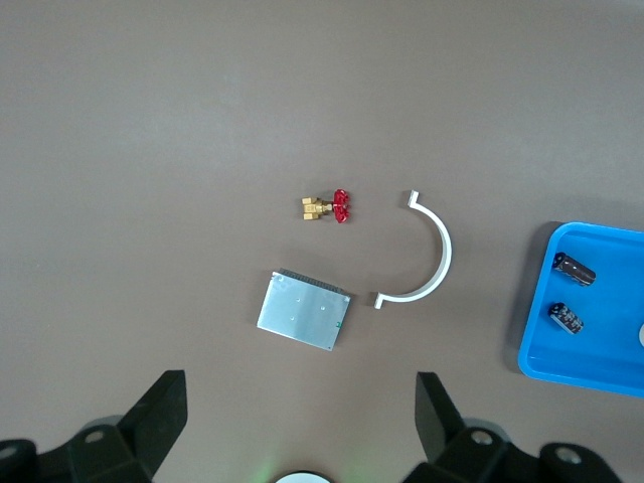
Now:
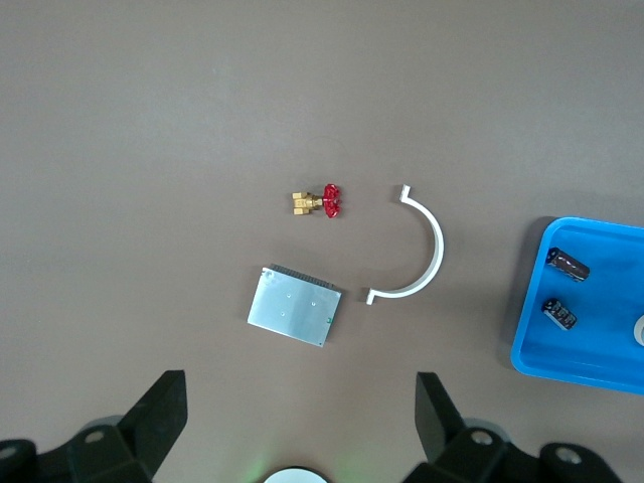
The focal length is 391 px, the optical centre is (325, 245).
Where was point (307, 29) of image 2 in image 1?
[317, 37]
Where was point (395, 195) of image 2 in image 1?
[404, 201]
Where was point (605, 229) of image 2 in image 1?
[610, 235]
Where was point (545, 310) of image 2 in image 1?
[552, 314]
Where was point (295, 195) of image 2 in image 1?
[305, 201]
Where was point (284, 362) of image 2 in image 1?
[292, 366]
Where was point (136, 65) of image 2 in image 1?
[147, 72]
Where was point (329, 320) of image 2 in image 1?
[338, 324]
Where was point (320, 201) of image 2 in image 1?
[330, 207]
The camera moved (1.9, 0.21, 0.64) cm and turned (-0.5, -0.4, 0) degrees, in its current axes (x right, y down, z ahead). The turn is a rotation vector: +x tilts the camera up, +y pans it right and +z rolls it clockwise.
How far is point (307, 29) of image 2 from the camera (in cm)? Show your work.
In image 1: (317, 37)
Lens distortion: small
Corrected for the turn = (317, 37) rotated by (0.5, 0.4, 0) degrees = (320, 33)
Parallax in x = 320 − 307 = 13 px
Pixels from centre = 320 − 325 = -5 px
Depth = (focal length × move right − pixels from centre × move ahead) ÷ parallax = (391 × 1.9 − (-5) × 0.64) ÷ 13 = (742.9 − (-3.2)) ÷ 13 = 746.1 ÷ 13 = 57.4 cm
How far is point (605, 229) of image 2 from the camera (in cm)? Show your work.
In image 1: (610, 235)
Lens distortion: small
Corrected for the turn = (610, 235) rotated by (0.5, 0.4, 0) degrees = (614, 232)
Parallax in x = 614 − 605 = 9 px, too small to triangulate
Depth ≈ 58.5 cm
